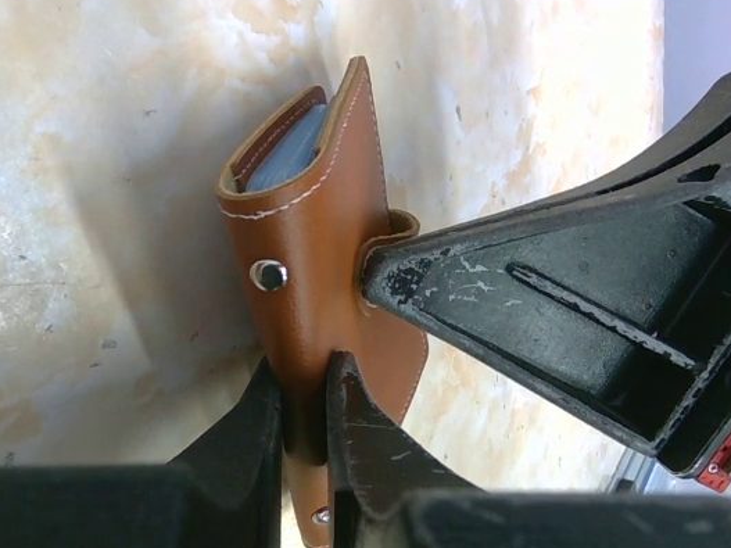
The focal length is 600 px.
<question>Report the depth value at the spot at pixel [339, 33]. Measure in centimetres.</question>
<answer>Looks like 17.4 centimetres.</answer>
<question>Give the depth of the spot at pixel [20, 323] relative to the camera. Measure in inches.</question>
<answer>Close to 4.1 inches.</answer>
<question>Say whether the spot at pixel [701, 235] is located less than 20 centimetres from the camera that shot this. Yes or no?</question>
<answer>Yes</answer>
